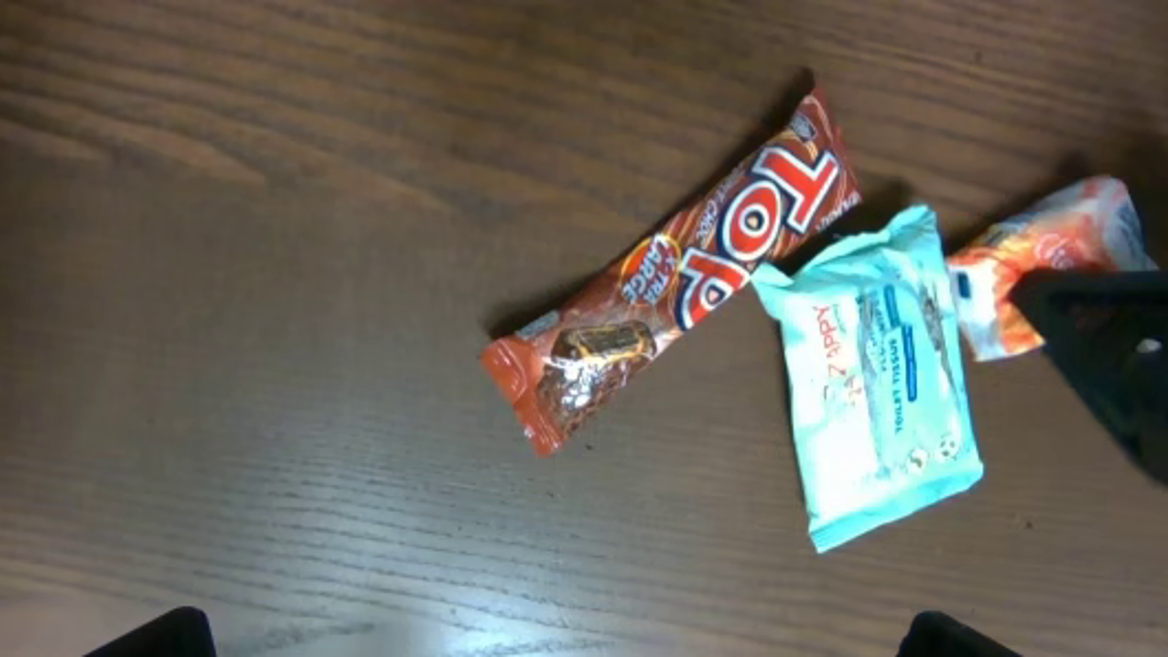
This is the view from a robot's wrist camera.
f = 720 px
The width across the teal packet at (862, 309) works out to 0.068 m.
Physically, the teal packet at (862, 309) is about 0.121 m in length.
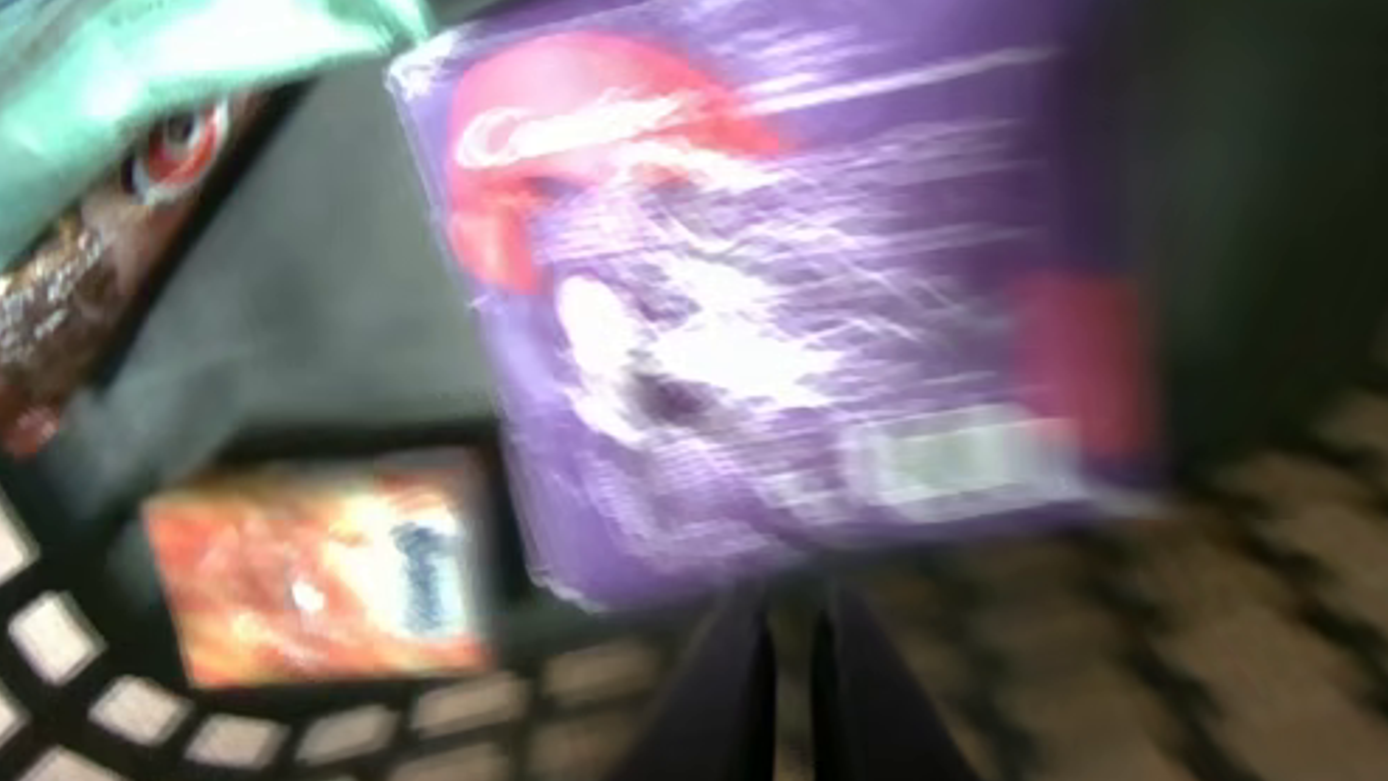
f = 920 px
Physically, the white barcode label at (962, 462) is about 0.041 m in length.
